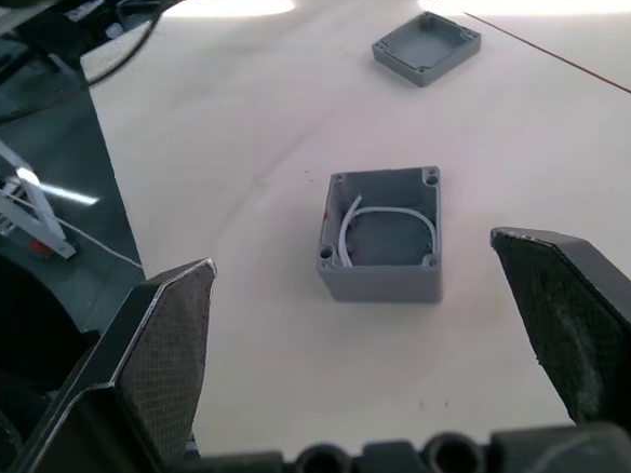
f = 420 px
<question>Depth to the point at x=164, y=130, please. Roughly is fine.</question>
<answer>Looks like 17 inches.</answer>
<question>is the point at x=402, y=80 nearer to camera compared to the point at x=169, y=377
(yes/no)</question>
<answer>no</answer>
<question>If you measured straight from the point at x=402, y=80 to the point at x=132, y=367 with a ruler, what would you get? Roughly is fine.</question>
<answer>About 15 inches.</answer>
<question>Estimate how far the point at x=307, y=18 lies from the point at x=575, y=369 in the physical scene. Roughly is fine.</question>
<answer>approx 20 inches</answer>
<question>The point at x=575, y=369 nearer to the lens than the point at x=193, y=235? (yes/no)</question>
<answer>yes</answer>
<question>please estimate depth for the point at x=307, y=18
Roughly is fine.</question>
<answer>The point at x=307, y=18 sits about 20 inches away.</answer>
